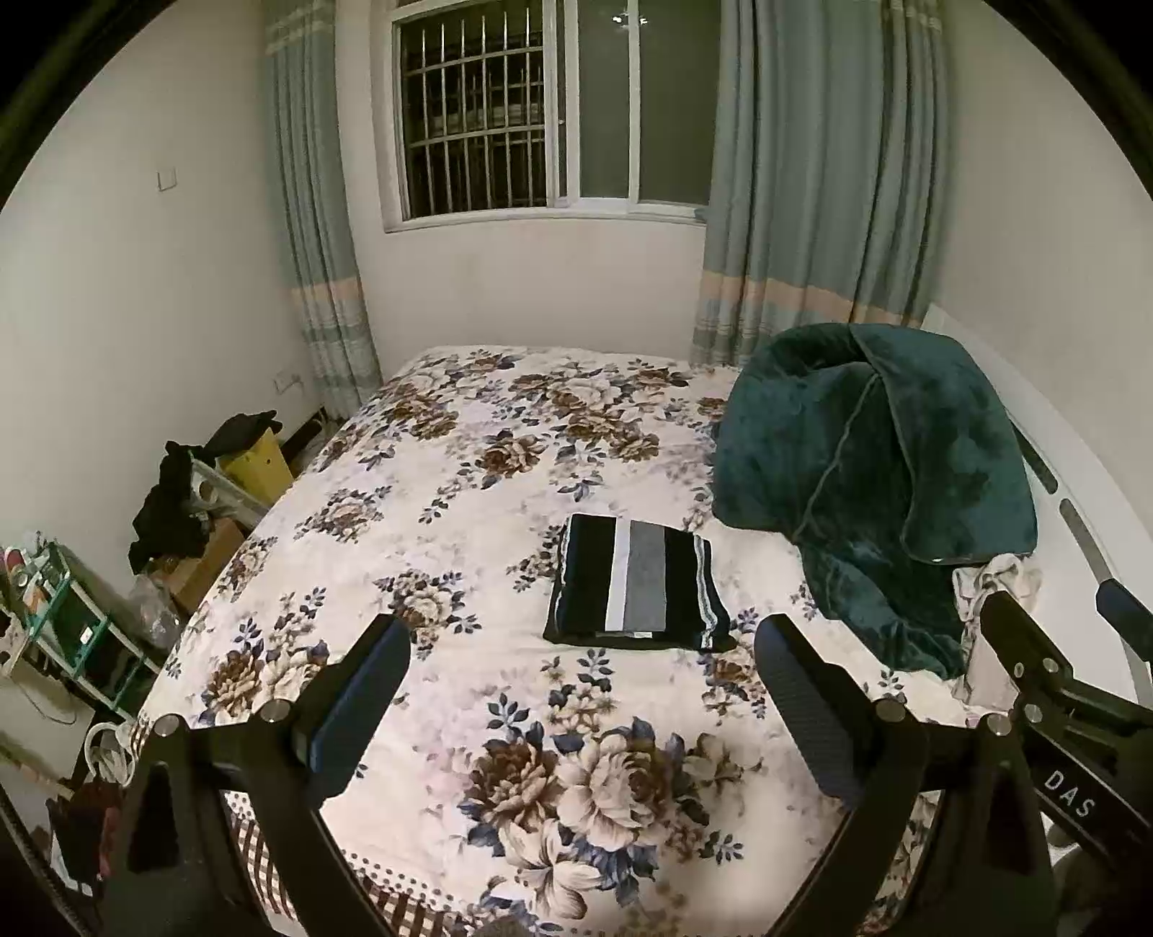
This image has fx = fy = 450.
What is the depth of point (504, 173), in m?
1.428
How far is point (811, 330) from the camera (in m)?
0.976
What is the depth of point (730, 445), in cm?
89.4
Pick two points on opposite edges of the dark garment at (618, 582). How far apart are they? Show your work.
True size: about 27.8 cm
Edges: (556, 577), (716, 591)
Size in the image = sqrt((716 - 556)^2 + (591 - 577)^2) = 161 px
